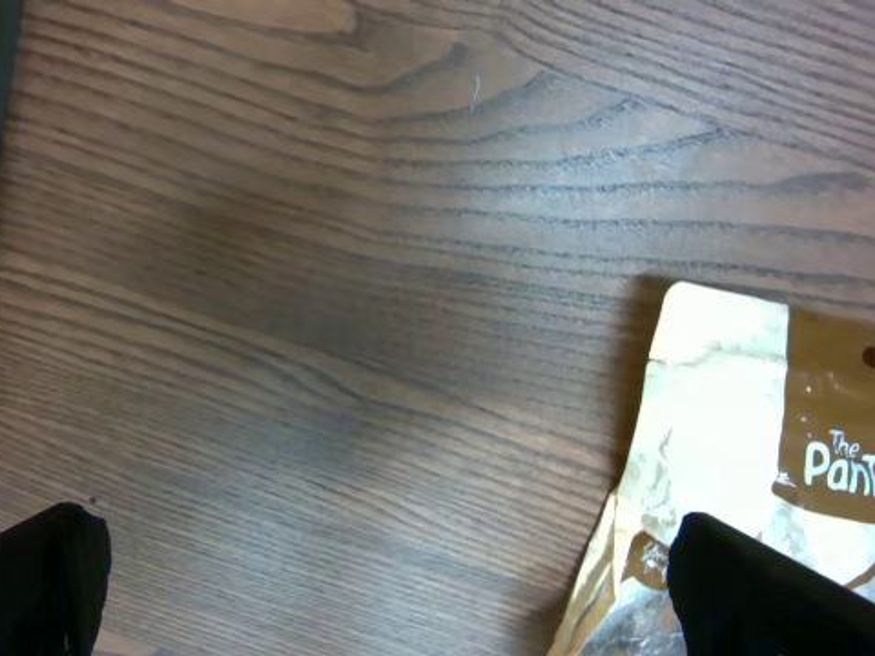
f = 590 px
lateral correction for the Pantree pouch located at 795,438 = right
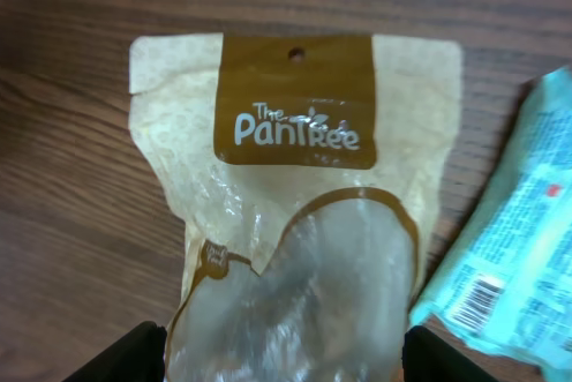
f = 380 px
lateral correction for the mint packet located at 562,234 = right
